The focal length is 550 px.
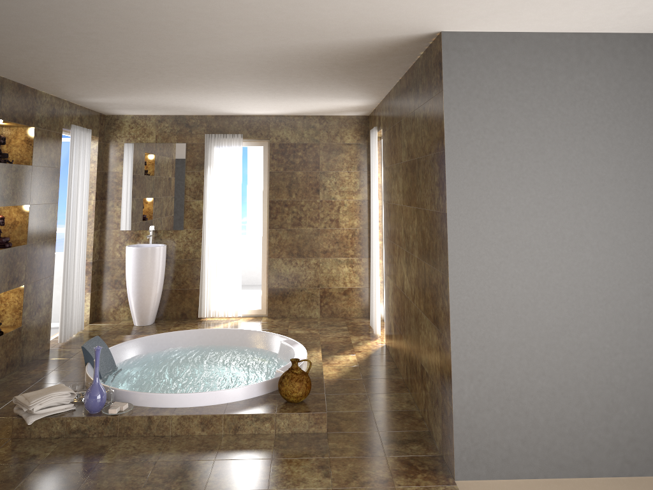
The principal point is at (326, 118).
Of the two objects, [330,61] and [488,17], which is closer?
[488,17]

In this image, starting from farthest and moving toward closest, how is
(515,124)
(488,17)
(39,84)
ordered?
(39,84) → (515,124) → (488,17)

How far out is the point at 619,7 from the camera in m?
2.88

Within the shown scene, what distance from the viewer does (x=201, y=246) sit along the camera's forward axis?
680 centimetres

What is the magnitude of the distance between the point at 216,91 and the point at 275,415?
289 centimetres

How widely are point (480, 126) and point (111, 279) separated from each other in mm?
5311

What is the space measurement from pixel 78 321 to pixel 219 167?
229cm

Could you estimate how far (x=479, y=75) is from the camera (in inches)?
129

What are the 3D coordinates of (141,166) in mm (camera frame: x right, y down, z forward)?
(-2316, 608, 6889)

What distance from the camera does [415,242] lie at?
13.3 feet

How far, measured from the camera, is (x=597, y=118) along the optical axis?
326cm

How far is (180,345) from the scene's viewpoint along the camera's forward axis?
5230 millimetres

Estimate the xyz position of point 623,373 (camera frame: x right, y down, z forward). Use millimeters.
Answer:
(1665, 1429, 3084)

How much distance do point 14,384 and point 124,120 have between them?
3282 mm

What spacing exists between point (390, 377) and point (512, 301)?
1.95 m

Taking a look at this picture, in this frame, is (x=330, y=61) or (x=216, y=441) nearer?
(x=216, y=441)

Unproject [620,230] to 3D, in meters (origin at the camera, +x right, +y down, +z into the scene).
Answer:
(1.70, 0.65, 3.19)

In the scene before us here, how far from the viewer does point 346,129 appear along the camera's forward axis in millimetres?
7053

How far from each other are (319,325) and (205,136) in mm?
2661

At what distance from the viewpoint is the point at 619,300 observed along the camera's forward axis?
313cm

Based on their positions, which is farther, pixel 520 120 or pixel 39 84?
pixel 39 84

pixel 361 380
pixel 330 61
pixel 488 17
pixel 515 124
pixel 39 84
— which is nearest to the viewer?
pixel 488 17

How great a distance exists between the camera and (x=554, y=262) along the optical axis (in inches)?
124
